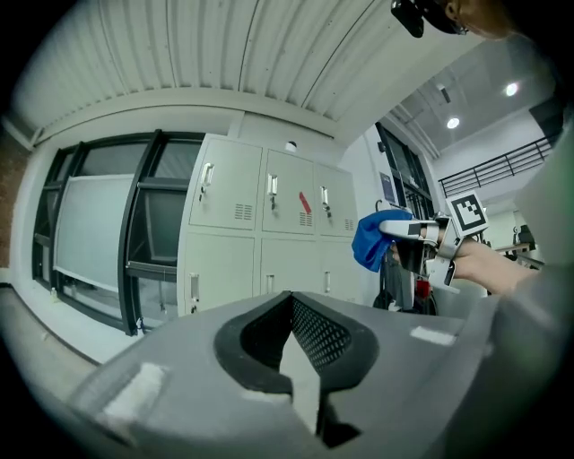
1. From where this photo was taken, how far away is the spot at 356,141? I need it in metres.
approximately 1.696 meters
2. From where this photo was taken, how far away is the spot at 371,243? I need it in metres.
approximately 0.235 meters
3. From where this photo was taken, how far away is the spot at 308,272? I need it in metres.
approximately 0.598 meters
4. From where this photo was taken, how far away is the spot at 300,144? I need it in metres.
approximately 1.306 meters
5. From where this photo was taken, how far away is the spot at 195,186? I need it in metres.
approximately 0.471 meters
6. From where this photo was taken, how far away is the spot at 352,155? I need it in metres.
approximately 1.567 meters
